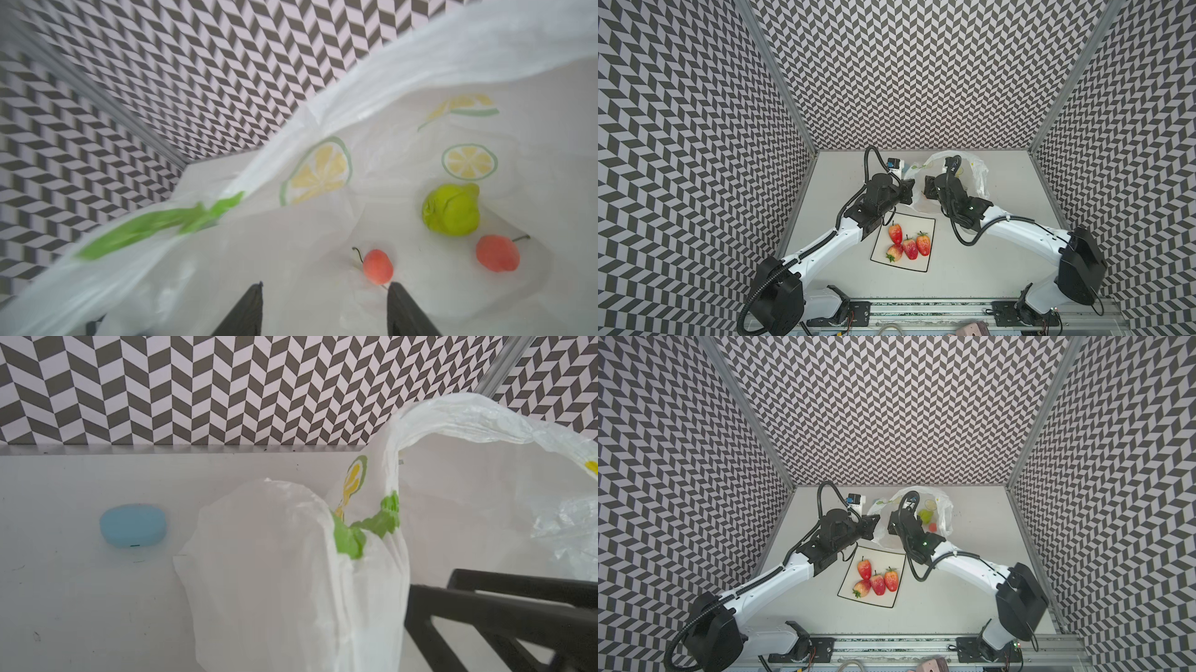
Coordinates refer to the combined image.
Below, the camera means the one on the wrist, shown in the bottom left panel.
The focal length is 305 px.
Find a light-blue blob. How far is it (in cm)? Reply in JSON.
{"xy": [132, 524], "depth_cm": 33.5}
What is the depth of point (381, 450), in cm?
14.2
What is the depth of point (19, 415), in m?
0.36
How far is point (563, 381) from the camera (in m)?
0.59
